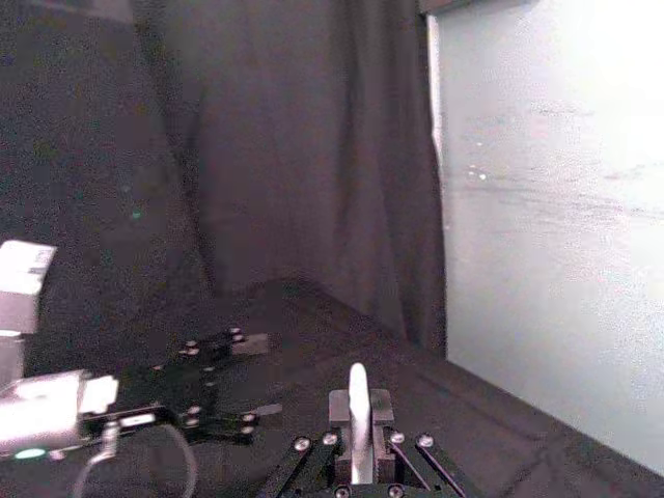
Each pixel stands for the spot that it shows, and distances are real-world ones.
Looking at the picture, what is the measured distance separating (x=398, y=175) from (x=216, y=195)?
35.6 cm

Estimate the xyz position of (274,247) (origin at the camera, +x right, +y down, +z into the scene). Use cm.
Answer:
(-11.7, -0.4, 83.5)

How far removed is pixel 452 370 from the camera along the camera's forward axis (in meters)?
0.503

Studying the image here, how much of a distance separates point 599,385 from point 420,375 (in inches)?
15.14

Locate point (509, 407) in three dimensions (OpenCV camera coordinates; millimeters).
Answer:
(190, 168, 433)

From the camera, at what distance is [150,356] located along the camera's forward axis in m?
0.636

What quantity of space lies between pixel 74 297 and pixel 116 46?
410 millimetres

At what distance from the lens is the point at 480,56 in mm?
694

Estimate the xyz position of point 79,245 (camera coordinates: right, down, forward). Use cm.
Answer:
(-41.4, -0.7, 66.5)

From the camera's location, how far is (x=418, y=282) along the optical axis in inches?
34.48

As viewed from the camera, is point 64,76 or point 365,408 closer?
point 365,408

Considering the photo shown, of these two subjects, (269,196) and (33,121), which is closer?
(33,121)

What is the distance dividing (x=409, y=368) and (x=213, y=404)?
27.2 centimetres

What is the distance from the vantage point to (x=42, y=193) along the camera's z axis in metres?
0.623

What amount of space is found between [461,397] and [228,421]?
0.885 ft

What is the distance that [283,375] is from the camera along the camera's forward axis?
21.36 inches

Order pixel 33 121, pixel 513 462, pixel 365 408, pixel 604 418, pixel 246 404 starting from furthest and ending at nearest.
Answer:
pixel 604 418 > pixel 33 121 > pixel 246 404 > pixel 513 462 > pixel 365 408

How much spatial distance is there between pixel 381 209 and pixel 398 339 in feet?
1.102

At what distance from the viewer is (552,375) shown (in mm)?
742

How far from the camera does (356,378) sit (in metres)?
0.157

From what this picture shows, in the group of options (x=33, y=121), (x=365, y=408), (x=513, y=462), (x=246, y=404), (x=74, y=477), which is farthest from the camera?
(x=33, y=121)

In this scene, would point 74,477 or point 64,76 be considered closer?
point 74,477

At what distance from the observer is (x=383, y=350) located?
22.28 inches
